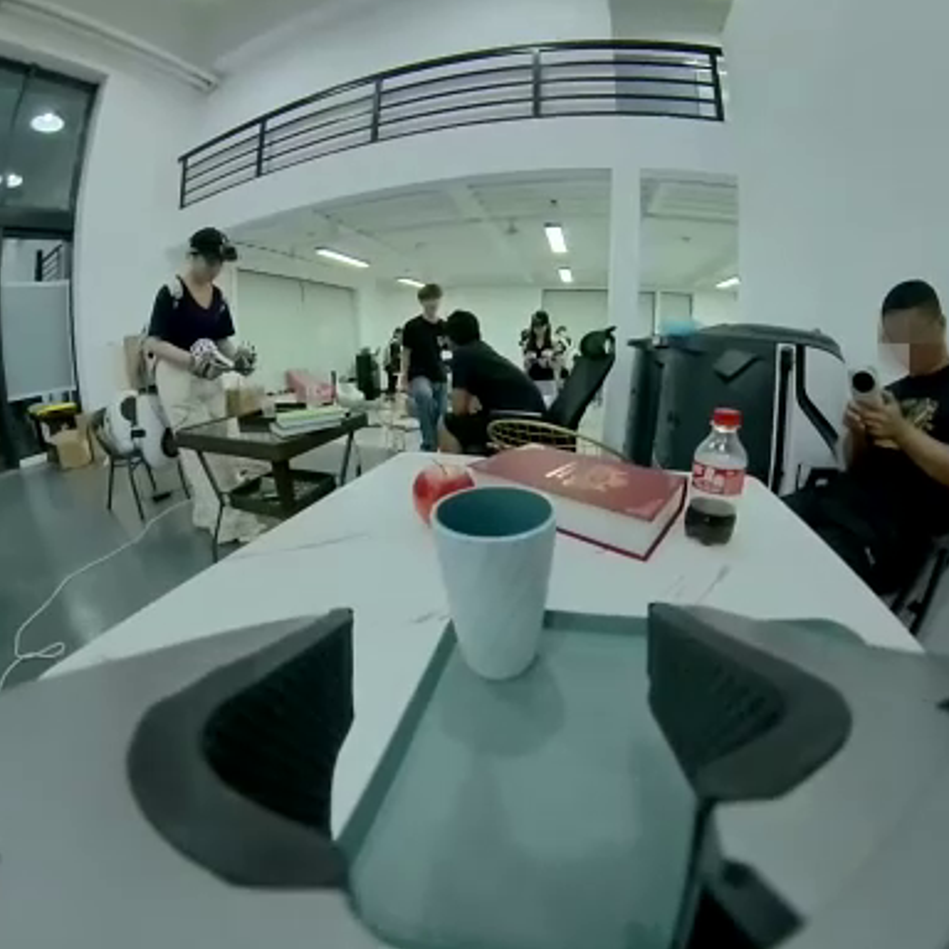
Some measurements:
* **the cup @ (x=497, y=574) span across:** 6.3 cm.
* **camera range to the cup @ (x=497, y=574):** 20.3 cm.
